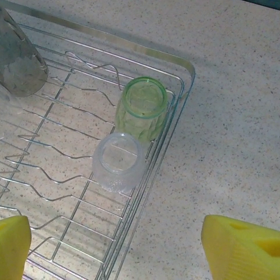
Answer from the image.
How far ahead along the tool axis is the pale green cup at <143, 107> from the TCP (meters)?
0.197 m
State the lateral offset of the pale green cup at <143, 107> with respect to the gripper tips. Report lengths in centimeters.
Right 3.5 cm
